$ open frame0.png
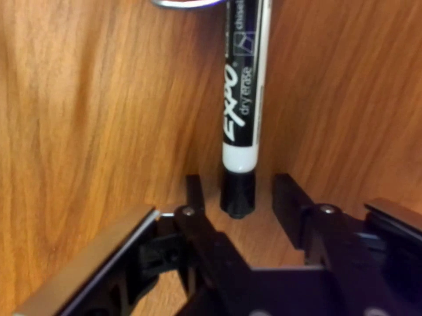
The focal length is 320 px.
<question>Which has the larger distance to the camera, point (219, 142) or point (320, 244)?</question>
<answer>My answer is point (219, 142).</answer>
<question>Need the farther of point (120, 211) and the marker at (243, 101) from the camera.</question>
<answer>I think point (120, 211).</answer>
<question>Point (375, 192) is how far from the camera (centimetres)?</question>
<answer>Point (375, 192) sits about 17.4 centimetres away.</answer>
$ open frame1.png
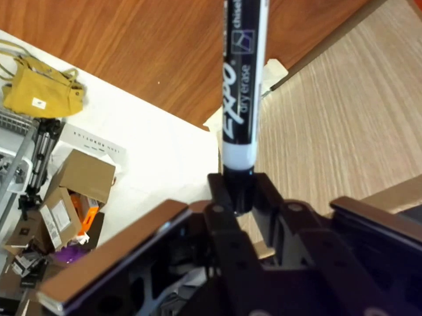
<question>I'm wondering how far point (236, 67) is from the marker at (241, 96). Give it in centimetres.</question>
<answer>Around 1.2 centimetres, point to point.</answer>
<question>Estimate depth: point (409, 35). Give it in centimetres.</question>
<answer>Depth: 22.6 centimetres.</answer>
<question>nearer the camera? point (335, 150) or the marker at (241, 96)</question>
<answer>The marker at (241, 96) is closer.</answer>
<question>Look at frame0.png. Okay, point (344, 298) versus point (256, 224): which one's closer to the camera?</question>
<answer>Point (344, 298) sits closer.</answer>
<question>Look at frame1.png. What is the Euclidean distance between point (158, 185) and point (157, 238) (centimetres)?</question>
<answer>Looks like 171.9 centimetres.</answer>
